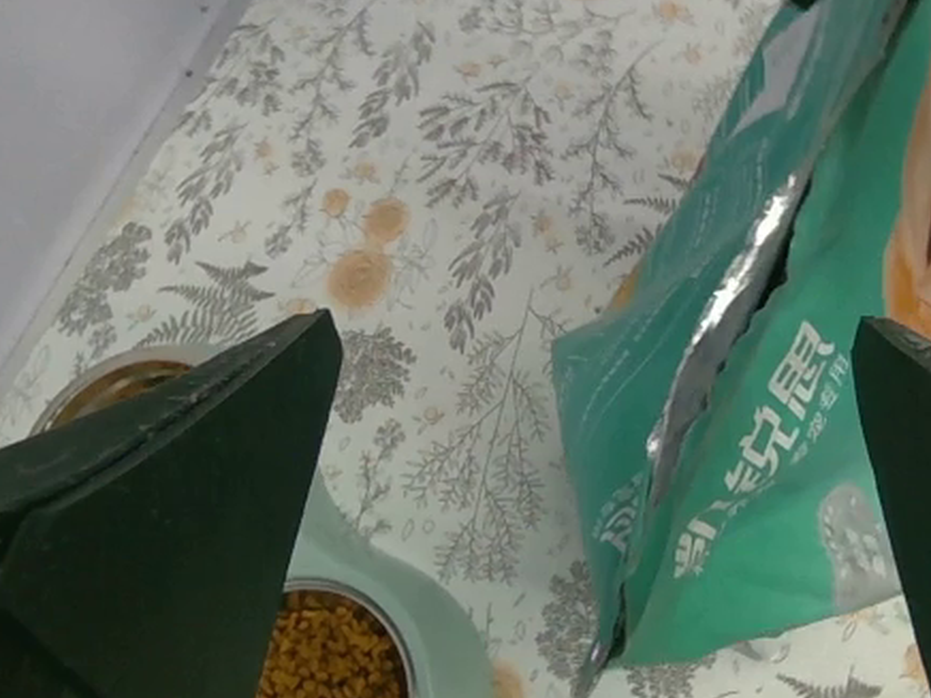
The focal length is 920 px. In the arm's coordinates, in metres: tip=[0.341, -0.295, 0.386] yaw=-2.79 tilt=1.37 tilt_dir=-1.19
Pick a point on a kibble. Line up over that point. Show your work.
Kibble: pixel (332, 673)
Going straight down, the gripper lands at: (685, 596)
Offset right in the image: about -0.170 m
Offset up in the image: about -0.037 m
Image right, in the arm's axes = (cos(yaw), sin(yaw)) = (cos(-2.79), sin(-2.79)) = (-0.939, -0.344)
Image up, in the arm's axes = (-sin(yaw), cos(yaw)) = (0.344, -0.939)
Move = offset right * image right + offset up * image up = -0.170 * (-0.939, -0.344) + (-0.037) * (0.344, -0.939) = (0.147, 0.093) m
New position = tip + move = (0.341, -0.295) + (0.147, 0.093) = (0.488, -0.202) m
Distance to move = sqrt(0.147^2 + 0.093^2) = 0.174 m
Already lined up (within 0.02 m)? 0.174 >= 0.02, so no
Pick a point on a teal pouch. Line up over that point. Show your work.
Teal pouch: pixel (842, 223)
Going straight down, the gripper lands at: (685, 596)
Offset right in the image: about 0.049 m
Offset up in the image: about 0.041 m
Image right, in the arm's axes = (cos(yaw), sin(yaw)) = (cos(-2.79), sin(-2.79)) = (-0.939, -0.344)
Image up, in the arm's axes = (-sin(yaw), cos(yaw)) = (0.344, -0.939)
Move = offset right * image right + offset up * image up = 0.049 * (-0.939, -0.344) + 0.041 * (0.344, -0.939) = (-0.032, -0.055) m
New position = tip + move = (0.341, -0.295) + (-0.032, -0.055) = (0.309, -0.350) m
Distance to move = sqrt((-0.032)^2 + (-0.055)^2) = 0.064 m
Already lined up (within 0.02 m)? 0.064 >= 0.02, so no
